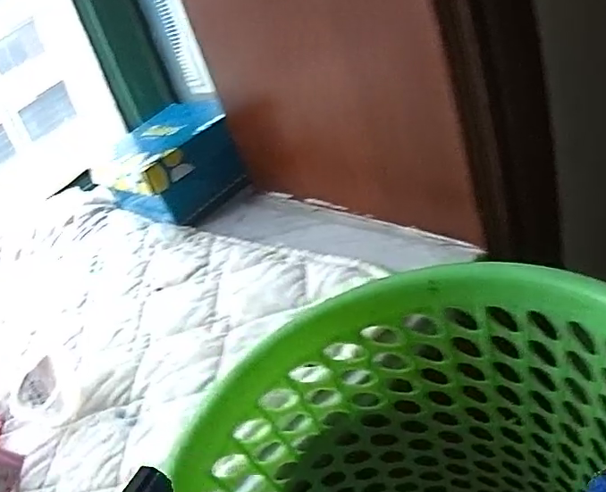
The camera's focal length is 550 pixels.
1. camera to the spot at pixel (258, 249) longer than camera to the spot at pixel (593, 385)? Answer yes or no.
yes
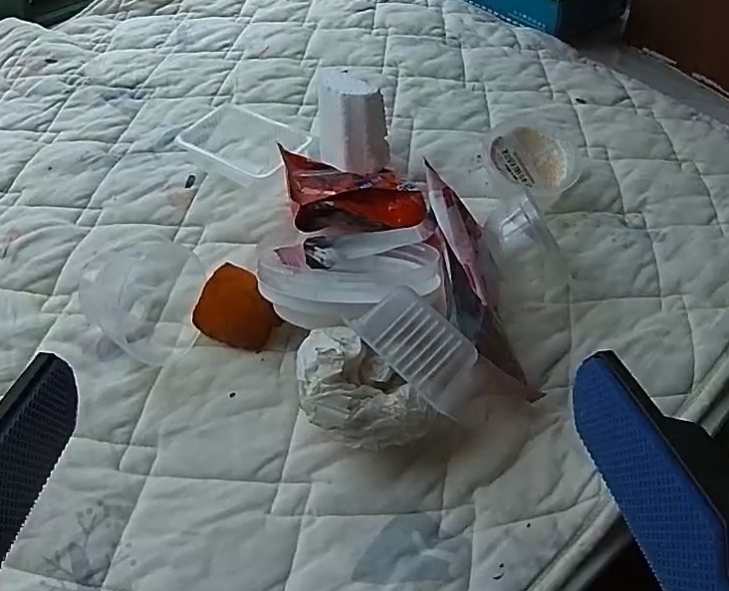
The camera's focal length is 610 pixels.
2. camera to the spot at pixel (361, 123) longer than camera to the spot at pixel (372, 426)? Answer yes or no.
yes
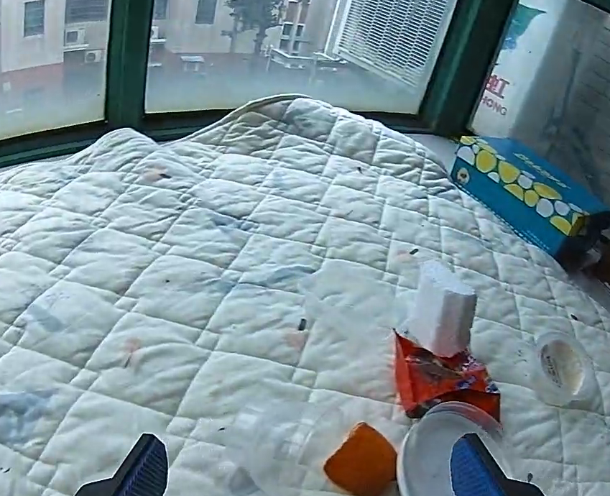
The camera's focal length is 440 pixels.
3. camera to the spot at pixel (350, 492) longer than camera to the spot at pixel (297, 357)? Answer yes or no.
no
